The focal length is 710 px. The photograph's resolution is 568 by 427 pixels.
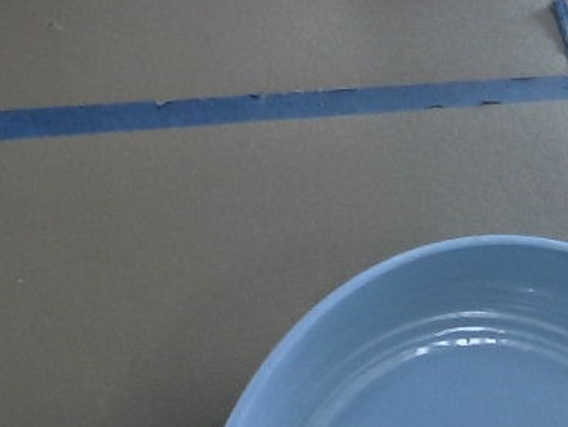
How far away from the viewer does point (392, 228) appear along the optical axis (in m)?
0.22

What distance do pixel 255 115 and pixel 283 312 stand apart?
0.06 meters

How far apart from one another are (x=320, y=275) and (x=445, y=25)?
0.356ft

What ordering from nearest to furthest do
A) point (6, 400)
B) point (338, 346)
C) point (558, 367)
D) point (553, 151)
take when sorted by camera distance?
1. point (6, 400)
2. point (338, 346)
3. point (558, 367)
4. point (553, 151)

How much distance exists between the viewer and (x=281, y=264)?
20.4 centimetres

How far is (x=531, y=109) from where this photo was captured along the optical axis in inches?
10.06

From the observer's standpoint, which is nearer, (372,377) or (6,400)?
(6,400)

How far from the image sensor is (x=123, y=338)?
0.599 feet

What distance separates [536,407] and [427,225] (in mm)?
63

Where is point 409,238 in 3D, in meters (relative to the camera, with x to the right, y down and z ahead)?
(0.038, 0.008, 0.221)

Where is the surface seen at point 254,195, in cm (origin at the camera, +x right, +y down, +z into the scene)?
(-0.9, -0.5, 20.9)

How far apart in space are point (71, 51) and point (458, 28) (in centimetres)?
13.5

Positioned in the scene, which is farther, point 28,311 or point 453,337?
point 453,337

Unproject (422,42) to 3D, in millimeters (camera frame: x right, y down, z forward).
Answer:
(48, -59, 250)

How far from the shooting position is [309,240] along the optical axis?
20.9 cm

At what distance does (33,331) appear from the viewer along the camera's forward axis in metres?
0.18

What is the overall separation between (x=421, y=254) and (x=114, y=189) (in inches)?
3.37

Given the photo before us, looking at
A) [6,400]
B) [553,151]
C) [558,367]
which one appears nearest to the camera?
[6,400]

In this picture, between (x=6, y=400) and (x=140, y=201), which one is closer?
(x=6, y=400)

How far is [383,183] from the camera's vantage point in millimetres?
224

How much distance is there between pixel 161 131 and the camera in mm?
208

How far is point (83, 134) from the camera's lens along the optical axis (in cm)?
20.0

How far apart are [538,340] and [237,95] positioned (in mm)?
118
